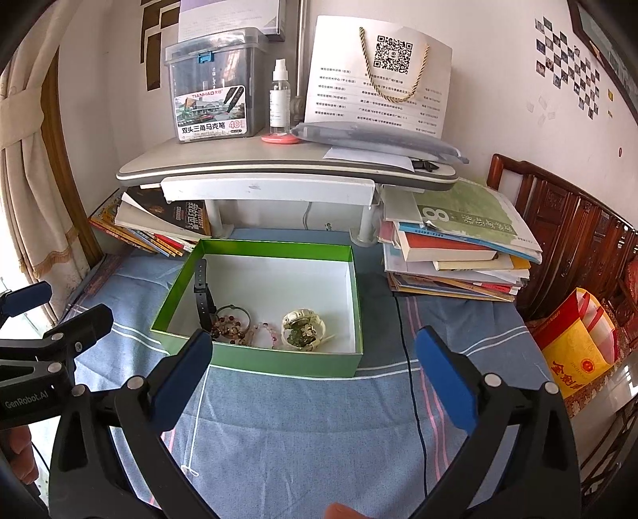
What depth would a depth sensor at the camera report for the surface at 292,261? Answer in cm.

The photo places the surface at 292,261 at a depth of 43 centimeters.

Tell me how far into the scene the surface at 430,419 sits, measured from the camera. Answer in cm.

The range from the camera to the surface at 430,419 is 25 centimeters.

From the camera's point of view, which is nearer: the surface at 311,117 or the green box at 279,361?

Weighing the surface at 311,117 against the green box at 279,361 for camera distance, the nearer is the green box at 279,361.

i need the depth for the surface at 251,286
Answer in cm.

In this image, the depth of the surface at 251,286 is roughly 43 centimeters.

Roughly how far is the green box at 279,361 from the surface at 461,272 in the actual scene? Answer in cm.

As the crow flies, the green box at 279,361 to the surface at 461,272 is 31 centimeters.

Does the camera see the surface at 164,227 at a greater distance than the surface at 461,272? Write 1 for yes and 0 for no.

1

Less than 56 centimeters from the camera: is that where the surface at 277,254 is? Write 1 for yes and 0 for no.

1

